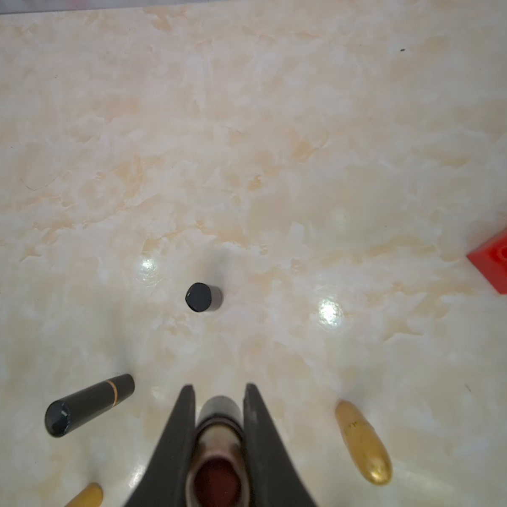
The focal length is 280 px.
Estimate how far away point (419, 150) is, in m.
0.234
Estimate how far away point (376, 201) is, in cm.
23.3
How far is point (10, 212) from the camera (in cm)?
32.3
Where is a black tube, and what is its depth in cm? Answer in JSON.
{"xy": [71, 410], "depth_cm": 17.5}
